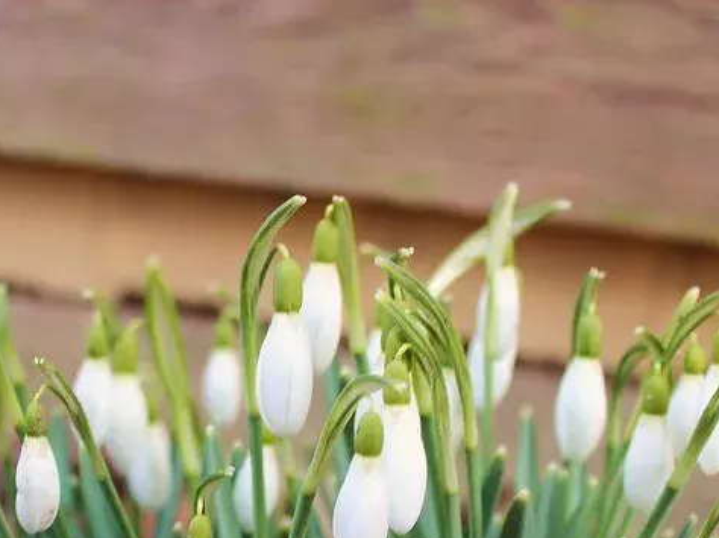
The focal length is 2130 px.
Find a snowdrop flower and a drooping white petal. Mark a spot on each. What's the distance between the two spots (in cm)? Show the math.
Snowdrop flower: pixel (285, 358), depth ≈ 34.6 cm
Drooping white petal: pixel (404, 467), depth ≈ 34.0 cm
Difference across the image ≈ 2.6 cm
Depth difference = 34.6 - 34.0 = 0.6 cm
Distance = sqrt(difference across the image^2 + depth difference^2) = sqrt(2.6^2 + 0.6^2) = 2.7 cm
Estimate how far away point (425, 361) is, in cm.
35.5
